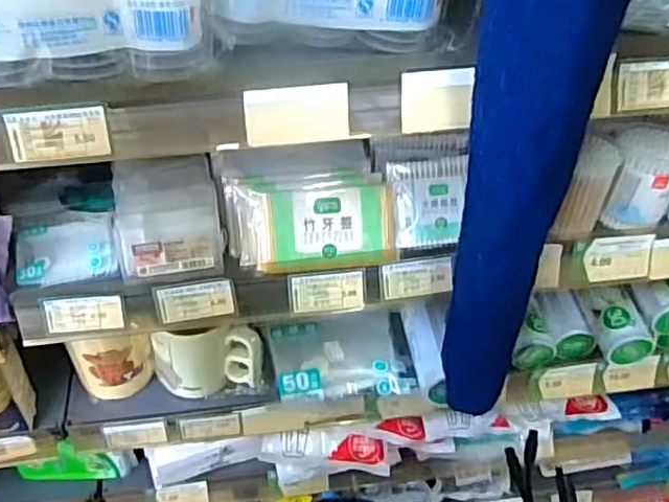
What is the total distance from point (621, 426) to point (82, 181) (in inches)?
25.83

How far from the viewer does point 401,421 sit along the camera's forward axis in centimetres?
69.5

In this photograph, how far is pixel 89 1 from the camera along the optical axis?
1.141 feet

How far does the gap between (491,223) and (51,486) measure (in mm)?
593

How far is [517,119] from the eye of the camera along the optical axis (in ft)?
1.248

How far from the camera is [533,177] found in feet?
1.330

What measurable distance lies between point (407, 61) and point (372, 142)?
12.2 centimetres

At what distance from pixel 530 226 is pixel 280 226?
0.620ft

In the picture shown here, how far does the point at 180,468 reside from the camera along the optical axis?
70.4 centimetres

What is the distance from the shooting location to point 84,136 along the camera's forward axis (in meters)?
0.388

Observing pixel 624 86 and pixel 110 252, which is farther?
pixel 110 252

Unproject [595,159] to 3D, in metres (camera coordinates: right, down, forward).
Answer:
(0.203, -0.071, 0.515)

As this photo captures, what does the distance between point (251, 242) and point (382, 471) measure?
300mm

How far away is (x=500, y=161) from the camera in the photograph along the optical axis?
40.2 centimetres

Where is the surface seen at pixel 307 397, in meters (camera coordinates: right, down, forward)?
(-0.026, 0.140, 0.615)

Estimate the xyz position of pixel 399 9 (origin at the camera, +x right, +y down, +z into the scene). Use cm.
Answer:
(4.0, -14.8, 40.0)

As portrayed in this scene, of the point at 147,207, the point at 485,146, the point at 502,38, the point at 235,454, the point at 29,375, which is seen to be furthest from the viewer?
the point at 235,454

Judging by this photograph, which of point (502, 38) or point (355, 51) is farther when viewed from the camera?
point (355, 51)

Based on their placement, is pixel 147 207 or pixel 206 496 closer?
pixel 147 207

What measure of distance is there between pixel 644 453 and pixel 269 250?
2.175ft

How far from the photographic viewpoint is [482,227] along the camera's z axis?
44.2 cm

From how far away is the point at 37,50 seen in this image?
347mm

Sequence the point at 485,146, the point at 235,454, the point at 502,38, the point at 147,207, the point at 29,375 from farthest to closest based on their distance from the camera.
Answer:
the point at 235,454
the point at 29,375
the point at 147,207
the point at 485,146
the point at 502,38
